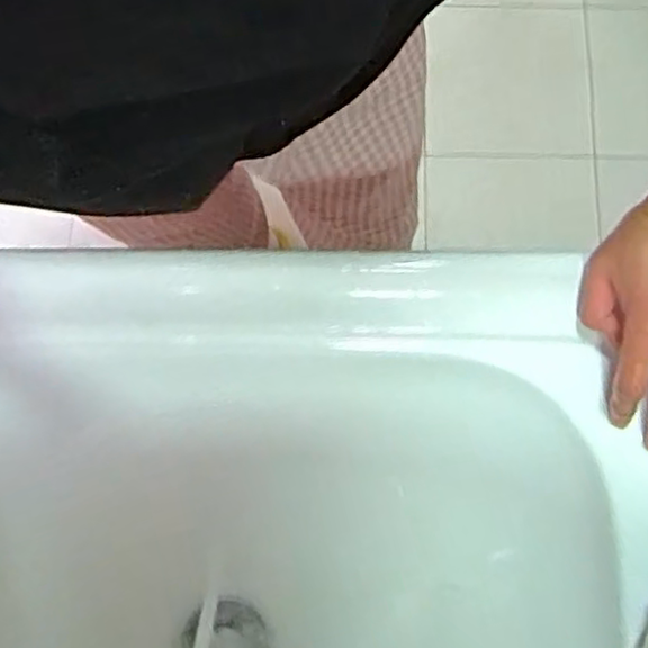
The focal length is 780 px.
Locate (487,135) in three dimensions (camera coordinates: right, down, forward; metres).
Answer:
(0.302, -0.347, 1.408)

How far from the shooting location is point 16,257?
0.51 meters

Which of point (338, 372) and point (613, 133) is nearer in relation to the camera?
point (338, 372)

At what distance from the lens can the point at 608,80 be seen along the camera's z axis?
4.488 ft

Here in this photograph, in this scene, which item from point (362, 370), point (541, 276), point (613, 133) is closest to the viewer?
point (541, 276)

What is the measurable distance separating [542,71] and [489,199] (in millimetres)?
273

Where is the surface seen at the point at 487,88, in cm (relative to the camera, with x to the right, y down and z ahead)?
(30.7, -44.1, 142.6)

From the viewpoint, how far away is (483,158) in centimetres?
139.7

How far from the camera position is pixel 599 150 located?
4.402ft

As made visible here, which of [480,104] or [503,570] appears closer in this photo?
[503,570]

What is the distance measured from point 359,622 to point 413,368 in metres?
0.19

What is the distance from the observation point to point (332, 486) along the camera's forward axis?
2.049 feet

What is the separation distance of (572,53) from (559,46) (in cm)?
2.8

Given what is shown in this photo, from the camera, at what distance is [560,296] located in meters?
0.50

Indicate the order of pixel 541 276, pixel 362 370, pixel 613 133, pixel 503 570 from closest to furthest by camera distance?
pixel 541 276 < pixel 503 570 < pixel 362 370 < pixel 613 133

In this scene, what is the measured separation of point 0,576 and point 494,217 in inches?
40.44

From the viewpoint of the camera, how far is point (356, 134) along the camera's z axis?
2.093ft

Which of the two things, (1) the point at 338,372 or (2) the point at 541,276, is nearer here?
(2) the point at 541,276

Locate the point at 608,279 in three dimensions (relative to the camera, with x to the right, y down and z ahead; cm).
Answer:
(17.4, -2.7, 46.9)

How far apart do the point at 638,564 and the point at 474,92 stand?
1105 mm

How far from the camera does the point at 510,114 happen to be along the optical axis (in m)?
1.41

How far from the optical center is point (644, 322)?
1.494 ft

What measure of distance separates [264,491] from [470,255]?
0.26 metres
